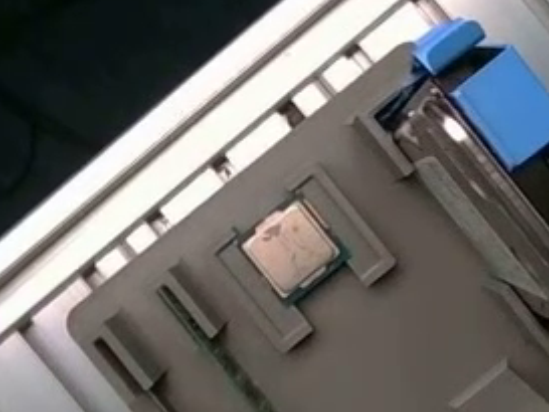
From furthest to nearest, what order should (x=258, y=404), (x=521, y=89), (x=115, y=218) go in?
(x=115, y=218), (x=258, y=404), (x=521, y=89)

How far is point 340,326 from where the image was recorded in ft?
1.172

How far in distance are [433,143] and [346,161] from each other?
4.50 inches

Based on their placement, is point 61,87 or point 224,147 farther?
point 61,87

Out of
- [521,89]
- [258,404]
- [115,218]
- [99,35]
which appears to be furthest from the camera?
[99,35]

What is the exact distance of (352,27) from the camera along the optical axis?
36.5cm

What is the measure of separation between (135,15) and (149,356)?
902mm

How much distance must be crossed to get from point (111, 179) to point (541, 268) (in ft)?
0.694

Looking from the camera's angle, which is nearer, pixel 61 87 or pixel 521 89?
pixel 521 89

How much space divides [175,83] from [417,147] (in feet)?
3.051

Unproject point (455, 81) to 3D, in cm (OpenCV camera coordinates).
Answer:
(4.7, -3.3, 20.6)

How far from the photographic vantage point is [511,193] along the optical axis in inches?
8.28

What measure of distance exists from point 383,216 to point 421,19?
93 millimetres

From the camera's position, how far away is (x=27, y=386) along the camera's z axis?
37.6 cm

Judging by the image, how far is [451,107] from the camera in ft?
0.685

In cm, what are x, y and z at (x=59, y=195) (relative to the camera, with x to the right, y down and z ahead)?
(-9.9, -0.5, 37.3)

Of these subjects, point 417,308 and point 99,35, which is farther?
point 99,35

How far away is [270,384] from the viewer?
36.0 centimetres

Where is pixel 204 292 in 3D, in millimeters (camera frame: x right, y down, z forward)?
(-31, 39, 358)

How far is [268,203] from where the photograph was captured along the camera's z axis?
14.02 inches

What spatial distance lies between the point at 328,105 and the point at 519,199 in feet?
0.525

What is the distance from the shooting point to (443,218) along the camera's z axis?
1.158 ft

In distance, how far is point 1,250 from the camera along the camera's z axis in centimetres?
37.4
